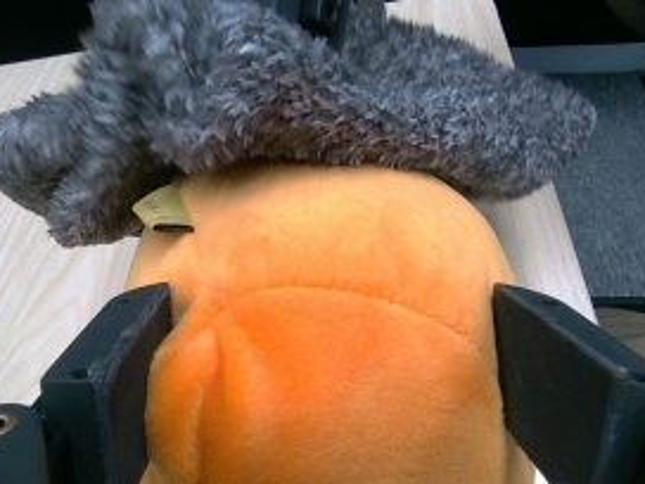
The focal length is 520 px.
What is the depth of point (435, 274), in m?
0.089
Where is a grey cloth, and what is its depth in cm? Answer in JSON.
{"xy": [209, 88], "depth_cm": 10.0}
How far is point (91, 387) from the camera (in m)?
0.064
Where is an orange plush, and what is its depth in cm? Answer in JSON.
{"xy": [337, 459], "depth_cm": 7.8}
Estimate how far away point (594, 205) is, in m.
1.060
